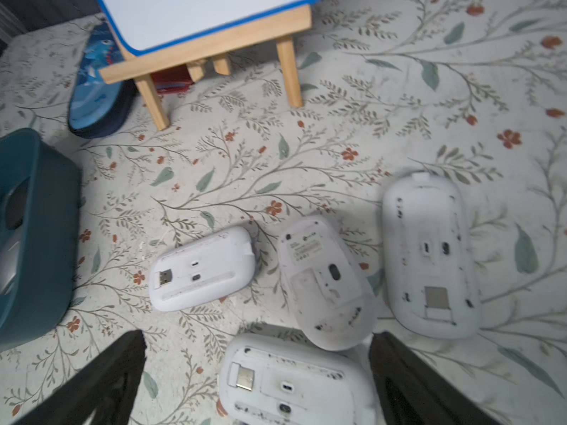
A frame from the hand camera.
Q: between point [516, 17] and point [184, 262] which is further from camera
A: point [516, 17]
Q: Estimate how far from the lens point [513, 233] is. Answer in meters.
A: 0.201 m
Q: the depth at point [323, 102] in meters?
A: 0.271 m
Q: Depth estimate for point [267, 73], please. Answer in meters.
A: 0.302 m
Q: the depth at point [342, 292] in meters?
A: 0.178 m
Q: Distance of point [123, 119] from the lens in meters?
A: 0.319 m
